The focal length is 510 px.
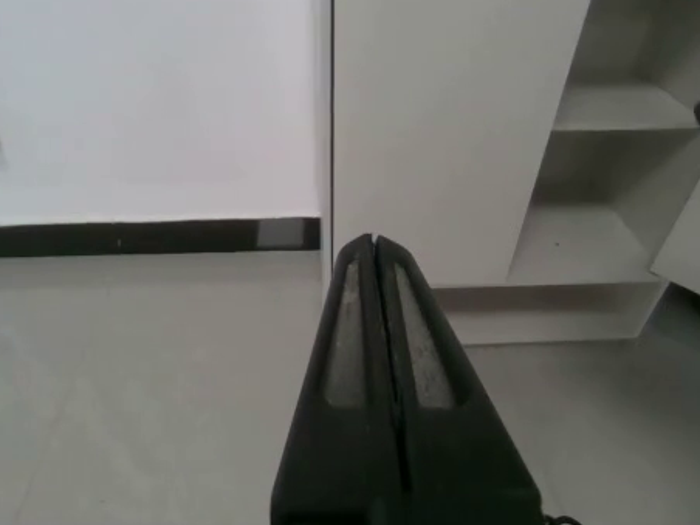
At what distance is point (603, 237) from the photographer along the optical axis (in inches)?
30.29

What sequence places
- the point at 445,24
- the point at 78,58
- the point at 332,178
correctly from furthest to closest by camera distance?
the point at 78,58 > the point at 332,178 > the point at 445,24

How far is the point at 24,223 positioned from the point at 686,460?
1073mm

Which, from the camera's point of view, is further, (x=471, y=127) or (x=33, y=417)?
(x=33, y=417)

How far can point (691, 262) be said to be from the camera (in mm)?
674

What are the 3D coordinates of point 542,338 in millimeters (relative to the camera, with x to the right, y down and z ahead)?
(304, 121, 805)

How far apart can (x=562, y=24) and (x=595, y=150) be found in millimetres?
390

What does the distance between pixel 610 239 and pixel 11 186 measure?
955 mm

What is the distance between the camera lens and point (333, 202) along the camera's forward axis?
0.589 m

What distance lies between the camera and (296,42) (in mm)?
721

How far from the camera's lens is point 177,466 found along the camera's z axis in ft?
2.018

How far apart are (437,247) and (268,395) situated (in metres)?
0.310

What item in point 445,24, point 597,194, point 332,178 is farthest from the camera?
point 597,194

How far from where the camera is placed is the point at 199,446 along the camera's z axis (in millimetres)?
636

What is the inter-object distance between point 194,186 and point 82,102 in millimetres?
203

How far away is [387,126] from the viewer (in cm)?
53.7

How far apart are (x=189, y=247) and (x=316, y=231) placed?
0.230 metres

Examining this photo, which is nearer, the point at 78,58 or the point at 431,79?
the point at 431,79

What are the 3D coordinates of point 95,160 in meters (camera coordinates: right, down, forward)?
(-0.410, -0.164, 0.793)

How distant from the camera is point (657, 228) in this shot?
2.283 feet

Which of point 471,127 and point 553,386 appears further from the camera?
point 553,386

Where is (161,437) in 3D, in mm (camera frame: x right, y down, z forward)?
(-248, 229, 642)

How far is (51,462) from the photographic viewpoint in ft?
2.003
